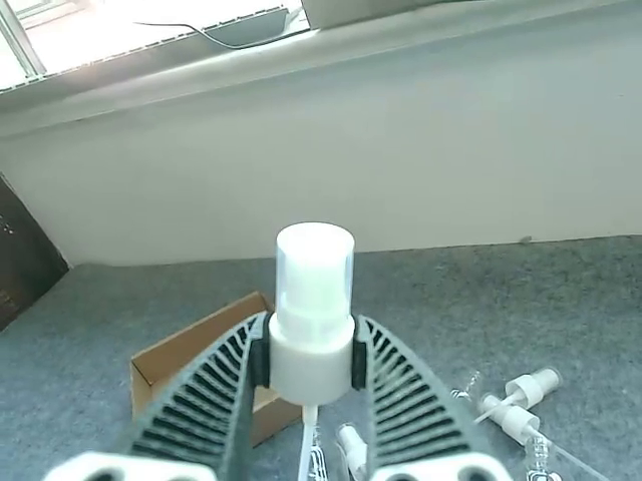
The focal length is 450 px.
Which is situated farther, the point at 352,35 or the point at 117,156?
the point at 117,156

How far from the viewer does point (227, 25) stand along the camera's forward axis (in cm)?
46.6

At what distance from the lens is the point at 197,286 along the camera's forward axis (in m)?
0.633

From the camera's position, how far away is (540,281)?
45.8 cm

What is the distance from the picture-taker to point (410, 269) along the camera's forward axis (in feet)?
1.744

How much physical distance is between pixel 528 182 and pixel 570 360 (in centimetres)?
18.5

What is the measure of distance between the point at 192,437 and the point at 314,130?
1.467ft

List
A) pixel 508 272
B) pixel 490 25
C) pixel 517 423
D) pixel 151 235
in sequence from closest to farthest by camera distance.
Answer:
pixel 517 423 < pixel 490 25 < pixel 508 272 < pixel 151 235

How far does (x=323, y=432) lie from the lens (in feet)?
1.277

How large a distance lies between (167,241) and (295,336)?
2.013 feet

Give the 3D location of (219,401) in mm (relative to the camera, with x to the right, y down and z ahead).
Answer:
(-23, 32, 92)

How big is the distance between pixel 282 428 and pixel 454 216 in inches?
11.54

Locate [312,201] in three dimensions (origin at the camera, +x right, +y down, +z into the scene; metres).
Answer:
(-0.025, -0.049, 0.562)

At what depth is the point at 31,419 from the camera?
50.7 centimetres

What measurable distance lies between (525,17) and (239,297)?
43.4 cm

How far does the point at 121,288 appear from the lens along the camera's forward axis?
2.263ft

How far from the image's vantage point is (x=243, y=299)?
0.505 meters

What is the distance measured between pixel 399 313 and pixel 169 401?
0.406 m

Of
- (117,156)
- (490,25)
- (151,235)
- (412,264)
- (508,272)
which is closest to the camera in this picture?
(490,25)

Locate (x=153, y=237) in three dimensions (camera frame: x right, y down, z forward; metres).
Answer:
(-0.270, -0.005, 0.684)

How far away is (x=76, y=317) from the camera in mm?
657

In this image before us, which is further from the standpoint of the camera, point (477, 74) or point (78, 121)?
point (78, 121)

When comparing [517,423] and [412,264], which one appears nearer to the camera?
[517,423]
